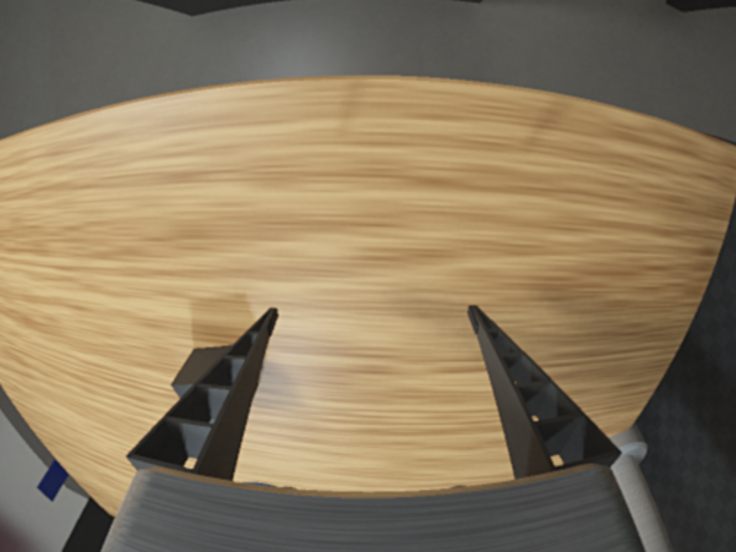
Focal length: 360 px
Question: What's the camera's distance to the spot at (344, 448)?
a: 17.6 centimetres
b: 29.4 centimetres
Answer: b

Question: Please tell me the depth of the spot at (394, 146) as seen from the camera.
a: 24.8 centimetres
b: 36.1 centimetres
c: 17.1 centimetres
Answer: c

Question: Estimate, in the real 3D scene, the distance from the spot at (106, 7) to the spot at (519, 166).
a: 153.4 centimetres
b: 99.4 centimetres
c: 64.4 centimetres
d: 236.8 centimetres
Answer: a

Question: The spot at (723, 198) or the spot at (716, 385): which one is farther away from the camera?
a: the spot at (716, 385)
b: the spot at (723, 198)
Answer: a

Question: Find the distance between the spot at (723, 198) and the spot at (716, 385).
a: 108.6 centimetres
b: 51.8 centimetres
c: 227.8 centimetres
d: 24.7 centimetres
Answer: d

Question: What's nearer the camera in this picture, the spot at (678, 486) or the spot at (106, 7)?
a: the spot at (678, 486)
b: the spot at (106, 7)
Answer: a

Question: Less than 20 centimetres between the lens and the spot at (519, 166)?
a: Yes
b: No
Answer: a

